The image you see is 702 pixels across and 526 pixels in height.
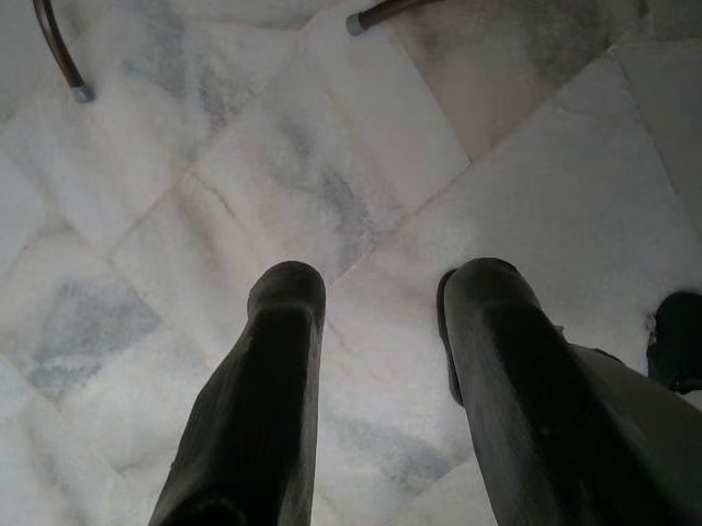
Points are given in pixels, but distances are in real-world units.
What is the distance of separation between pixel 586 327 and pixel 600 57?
14.12 inches

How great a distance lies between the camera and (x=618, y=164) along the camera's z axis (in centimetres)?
58.9

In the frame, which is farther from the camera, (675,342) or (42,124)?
(42,124)

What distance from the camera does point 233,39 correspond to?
647 mm

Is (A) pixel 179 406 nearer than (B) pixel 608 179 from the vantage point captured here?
No

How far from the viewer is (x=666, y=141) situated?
58.1 centimetres

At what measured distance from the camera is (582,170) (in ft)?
1.95

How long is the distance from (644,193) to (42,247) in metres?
0.88

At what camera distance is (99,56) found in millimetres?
670

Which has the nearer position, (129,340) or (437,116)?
(437,116)

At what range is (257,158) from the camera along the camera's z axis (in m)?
0.65

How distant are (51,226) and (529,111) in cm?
72.4

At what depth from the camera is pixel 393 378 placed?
63.0 centimetres

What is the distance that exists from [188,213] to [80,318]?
24.5 centimetres

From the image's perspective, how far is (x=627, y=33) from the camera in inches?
22.96

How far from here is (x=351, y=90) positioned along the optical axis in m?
0.63

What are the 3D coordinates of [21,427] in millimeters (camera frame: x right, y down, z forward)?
(-539, 270, 719)

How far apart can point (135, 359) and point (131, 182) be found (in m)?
0.27

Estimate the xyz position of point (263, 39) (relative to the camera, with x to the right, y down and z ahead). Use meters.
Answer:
(-0.131, -0.319, 0.641)

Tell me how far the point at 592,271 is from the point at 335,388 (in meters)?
0.39

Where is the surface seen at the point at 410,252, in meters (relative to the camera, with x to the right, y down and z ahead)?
(0.077, -0.012, 0.615)
